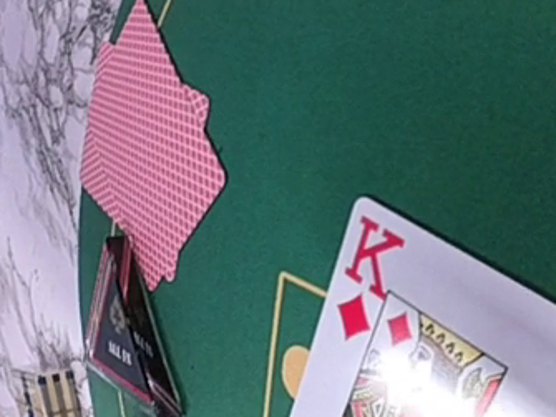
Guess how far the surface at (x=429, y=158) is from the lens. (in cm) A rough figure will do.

11

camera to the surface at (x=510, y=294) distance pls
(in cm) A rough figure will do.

10

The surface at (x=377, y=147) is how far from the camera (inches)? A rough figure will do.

5

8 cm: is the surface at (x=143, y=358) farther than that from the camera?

yes

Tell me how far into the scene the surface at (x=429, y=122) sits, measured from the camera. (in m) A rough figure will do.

0.11

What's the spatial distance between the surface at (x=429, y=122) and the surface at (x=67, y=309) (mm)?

227

